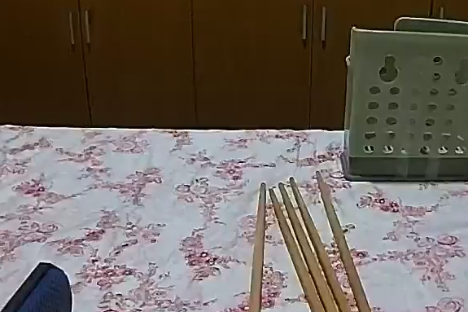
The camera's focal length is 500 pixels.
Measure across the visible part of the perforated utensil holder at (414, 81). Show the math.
Actual span ~ 15.6 cm
Opposite edges: (416, 179), (424, 19)
Apparent span = sqrt((424 - 416)**2 + (179 - 19)**2) = 160 px
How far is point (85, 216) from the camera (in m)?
0.406
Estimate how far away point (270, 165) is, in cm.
49.8
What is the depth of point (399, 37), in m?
0.416
